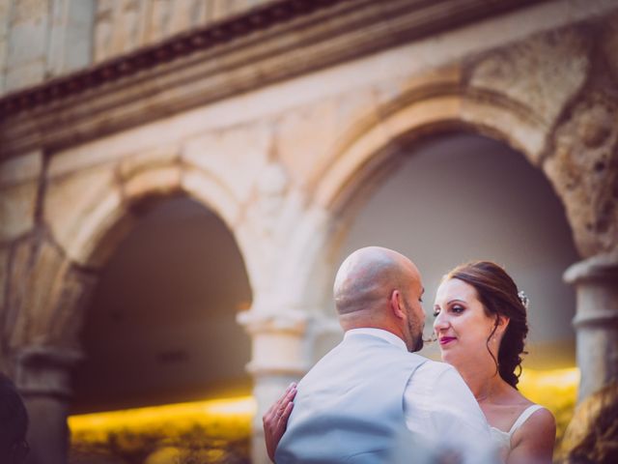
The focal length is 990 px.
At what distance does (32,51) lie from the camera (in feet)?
23.6

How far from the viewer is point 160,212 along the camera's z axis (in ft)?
24.9

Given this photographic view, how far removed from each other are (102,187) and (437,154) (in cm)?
220

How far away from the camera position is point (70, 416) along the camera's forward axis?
1091cm

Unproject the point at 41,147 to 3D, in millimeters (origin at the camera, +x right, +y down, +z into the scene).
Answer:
(-1859, -586, 6863)

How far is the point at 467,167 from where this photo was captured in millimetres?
6641

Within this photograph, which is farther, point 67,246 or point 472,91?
point 67,246

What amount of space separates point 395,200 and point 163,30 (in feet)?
6.53

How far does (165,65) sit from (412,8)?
1.71 m

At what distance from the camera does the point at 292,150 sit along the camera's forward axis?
18.4 ft

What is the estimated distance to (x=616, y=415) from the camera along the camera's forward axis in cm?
367

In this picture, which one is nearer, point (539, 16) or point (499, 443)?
point (499, 443)

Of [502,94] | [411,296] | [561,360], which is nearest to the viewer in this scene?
[411,296]

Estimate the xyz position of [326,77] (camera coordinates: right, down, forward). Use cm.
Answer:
(10, -87, 559)

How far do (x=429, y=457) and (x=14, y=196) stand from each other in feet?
19.0

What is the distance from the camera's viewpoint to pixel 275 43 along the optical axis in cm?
567

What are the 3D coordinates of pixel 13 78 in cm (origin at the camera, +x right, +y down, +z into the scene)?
(-217, -112, 726)

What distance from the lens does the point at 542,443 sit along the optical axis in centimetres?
221

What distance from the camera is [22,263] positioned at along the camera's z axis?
6664 millimetres

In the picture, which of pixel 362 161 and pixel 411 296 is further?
pixel 362 161

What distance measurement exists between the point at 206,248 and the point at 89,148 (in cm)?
185

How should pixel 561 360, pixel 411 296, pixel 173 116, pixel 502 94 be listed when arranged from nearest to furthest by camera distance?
pixel 411 296 → pixel 502 94 → pixel 173 116 → pixel 561 360

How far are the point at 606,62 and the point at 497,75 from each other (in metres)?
0.55
